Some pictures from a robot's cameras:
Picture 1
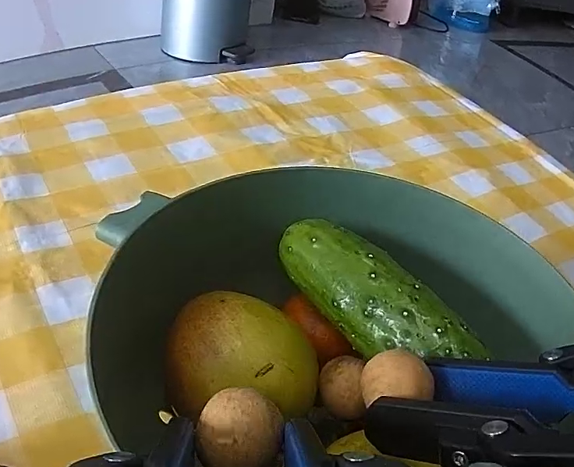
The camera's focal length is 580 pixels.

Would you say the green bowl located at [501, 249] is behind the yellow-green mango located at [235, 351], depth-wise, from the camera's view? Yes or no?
Yes.
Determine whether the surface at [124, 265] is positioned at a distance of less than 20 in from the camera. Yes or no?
Yes.
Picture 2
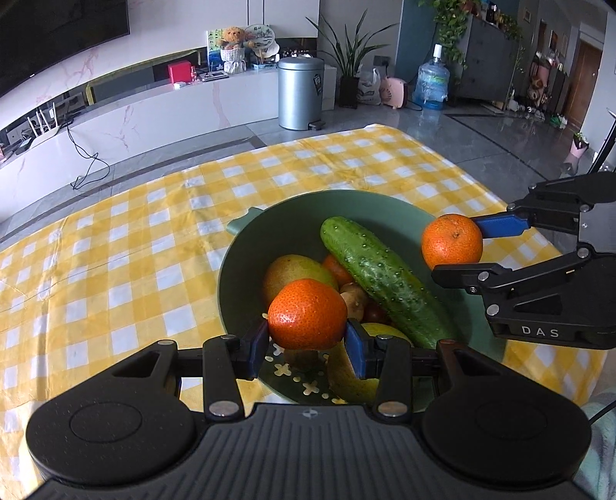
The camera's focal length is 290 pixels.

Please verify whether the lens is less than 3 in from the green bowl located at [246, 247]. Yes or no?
No.
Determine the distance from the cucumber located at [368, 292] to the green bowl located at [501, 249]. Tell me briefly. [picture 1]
3.1 in or so.
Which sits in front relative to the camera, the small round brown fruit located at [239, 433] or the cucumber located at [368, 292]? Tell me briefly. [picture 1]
That would be the small round brown fruit.
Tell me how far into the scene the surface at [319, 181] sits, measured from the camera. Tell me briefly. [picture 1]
I'd say 10.5 in.
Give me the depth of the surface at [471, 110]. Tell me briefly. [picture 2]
Estimated at 88.0 in.
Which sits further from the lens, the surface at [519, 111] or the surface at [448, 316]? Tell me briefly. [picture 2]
The surface at [519, 111] lies farther out.
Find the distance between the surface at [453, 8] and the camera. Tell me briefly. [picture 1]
It's roughly 90.0 in from the lens.
